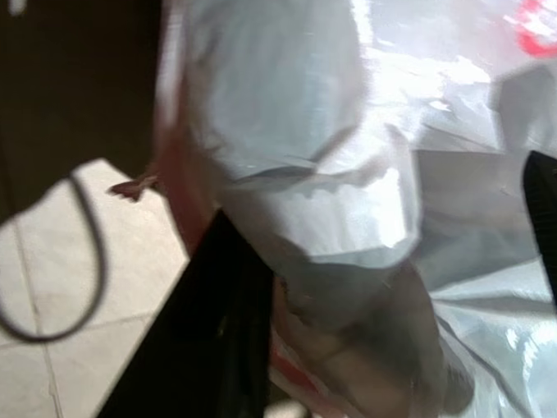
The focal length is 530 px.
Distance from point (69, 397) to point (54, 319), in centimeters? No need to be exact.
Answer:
My estimate is 7 centimeters.
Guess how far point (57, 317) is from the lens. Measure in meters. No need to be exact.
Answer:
It's roughly 0.40 meters from the lens.
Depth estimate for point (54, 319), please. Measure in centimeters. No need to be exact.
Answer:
The depth is 40 centimeters.
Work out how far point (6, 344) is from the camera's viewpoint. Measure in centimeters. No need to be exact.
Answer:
Around 40 centimeters.
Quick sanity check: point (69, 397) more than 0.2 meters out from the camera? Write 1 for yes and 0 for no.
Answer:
1
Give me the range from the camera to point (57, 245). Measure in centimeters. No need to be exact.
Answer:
Around 38 centimeters.
